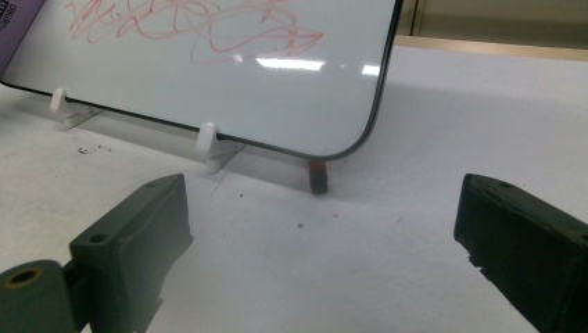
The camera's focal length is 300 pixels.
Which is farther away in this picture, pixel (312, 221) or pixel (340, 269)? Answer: pixel (312, 221)
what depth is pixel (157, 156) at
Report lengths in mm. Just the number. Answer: 236
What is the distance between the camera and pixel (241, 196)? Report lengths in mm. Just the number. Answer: 198
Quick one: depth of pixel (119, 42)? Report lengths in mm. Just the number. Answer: 242
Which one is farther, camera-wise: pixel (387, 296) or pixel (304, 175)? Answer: pixel (304, 175)
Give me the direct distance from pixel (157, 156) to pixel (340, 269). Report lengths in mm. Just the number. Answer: 166
